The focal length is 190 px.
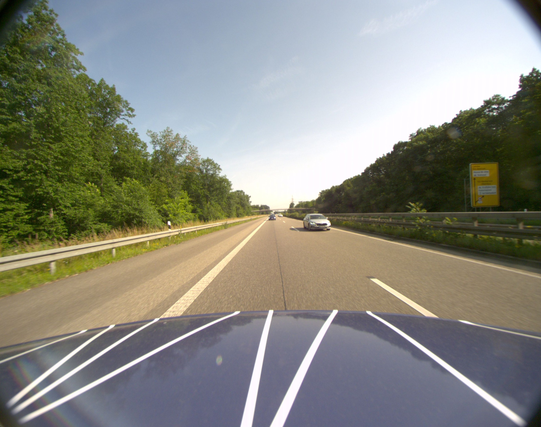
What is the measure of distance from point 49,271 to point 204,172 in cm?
6915

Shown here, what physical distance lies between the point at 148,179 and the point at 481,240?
66.4 metres

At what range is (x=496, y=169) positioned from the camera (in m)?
20.4

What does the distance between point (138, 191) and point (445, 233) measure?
117 feet

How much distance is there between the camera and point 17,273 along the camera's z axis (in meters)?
4.46

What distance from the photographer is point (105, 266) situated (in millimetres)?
6496

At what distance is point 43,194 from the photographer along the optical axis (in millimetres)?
20553

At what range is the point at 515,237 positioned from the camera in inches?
232

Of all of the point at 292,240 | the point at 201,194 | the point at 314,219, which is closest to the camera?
the point at 292,240

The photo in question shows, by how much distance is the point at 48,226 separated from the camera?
73.4 ft

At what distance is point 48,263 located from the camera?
5.09 metres

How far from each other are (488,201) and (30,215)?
51568 millimetres

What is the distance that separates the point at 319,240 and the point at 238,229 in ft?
39.1

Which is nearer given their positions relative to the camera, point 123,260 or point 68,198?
point 123,260

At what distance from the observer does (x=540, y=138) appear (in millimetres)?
25520

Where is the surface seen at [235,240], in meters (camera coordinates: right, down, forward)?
(-2.37, 1.63, 12.32)

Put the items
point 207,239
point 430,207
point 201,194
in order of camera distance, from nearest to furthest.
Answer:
1. point 207,239
2. point 430,207
3. point 201,194

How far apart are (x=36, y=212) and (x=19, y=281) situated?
89.1 ft

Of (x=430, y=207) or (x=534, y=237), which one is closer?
(x=534, y=237)

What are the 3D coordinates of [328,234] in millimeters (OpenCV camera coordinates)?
(4373, 1414, 14491)

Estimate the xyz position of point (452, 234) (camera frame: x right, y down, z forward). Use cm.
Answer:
(751, 79, 788)

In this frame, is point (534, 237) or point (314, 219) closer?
point (534, 237)

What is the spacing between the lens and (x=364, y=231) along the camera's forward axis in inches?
553
